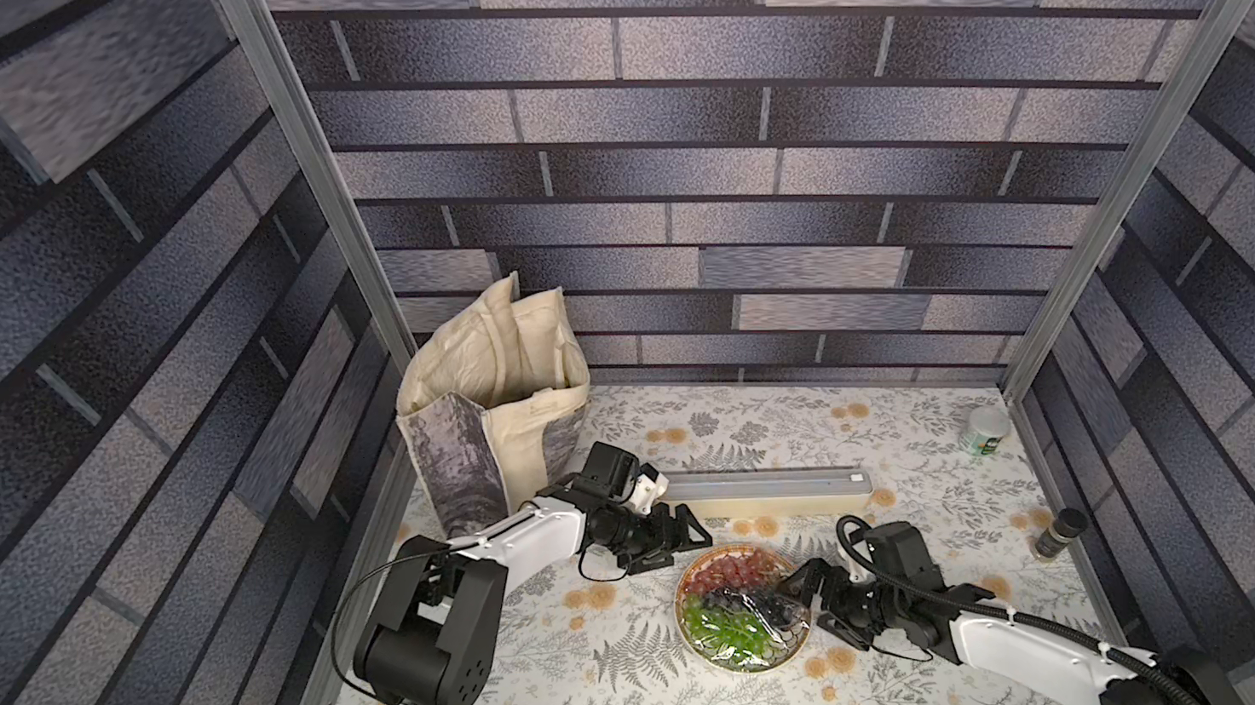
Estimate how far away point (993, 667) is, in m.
0.602
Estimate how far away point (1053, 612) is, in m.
0.934
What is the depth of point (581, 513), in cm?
68.1
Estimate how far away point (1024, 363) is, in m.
1.204
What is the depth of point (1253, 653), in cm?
73.8
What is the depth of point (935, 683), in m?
0.869
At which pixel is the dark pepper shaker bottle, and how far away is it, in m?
(1072, 521), 0.918 m
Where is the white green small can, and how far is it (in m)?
(987, 426), 1.085 m
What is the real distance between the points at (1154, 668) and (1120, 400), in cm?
63.6
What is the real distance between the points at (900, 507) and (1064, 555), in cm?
26.1
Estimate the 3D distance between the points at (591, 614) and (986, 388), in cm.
89.0
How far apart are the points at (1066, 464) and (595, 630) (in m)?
0.874
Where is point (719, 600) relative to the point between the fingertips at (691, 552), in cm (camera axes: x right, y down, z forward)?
4.1, 6.8, -1.5
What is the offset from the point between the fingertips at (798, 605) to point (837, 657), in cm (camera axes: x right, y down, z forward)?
5.7, 7.7, 0.8
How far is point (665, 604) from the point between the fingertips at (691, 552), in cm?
9.9
